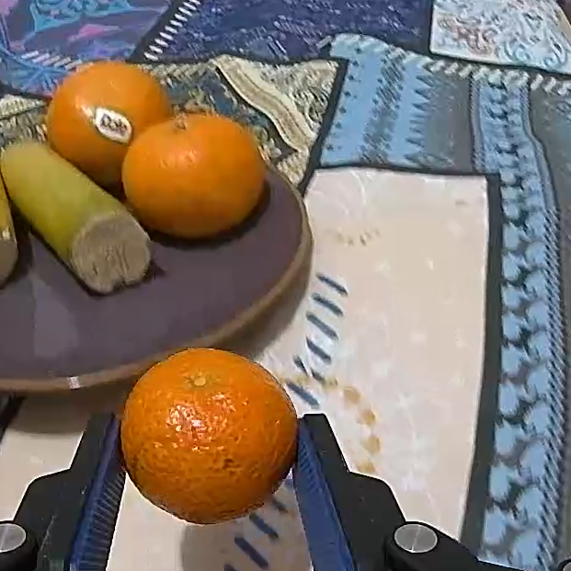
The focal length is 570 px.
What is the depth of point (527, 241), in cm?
21.9
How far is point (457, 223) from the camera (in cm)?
23.4
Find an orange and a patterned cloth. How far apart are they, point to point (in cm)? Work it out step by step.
Orange: at (209, 435), depth ≈ 10.7 cm
Patterned cloth: at (405, 292), depth ≈ 21.6 cm
Offset across the image ≈ 8.4 cm
Depth offset = 21.6 - 10.7 = 10.9 cm
Distance = √(offset across the image² + depth offset²) = √(8.4² + 10.9²) = 13.8 cm
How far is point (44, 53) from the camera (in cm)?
41.1
